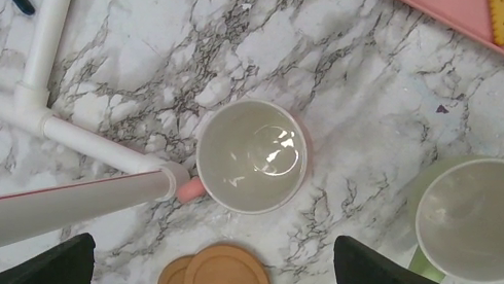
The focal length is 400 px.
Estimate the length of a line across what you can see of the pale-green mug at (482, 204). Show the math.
Actual size ≈ 8.2 cm
Endpoints: (482, 156), (482, 283)
Apparent size = 283 − 156 = 127 px
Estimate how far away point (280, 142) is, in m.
0.374
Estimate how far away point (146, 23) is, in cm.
40.4
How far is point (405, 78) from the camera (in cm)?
34.4
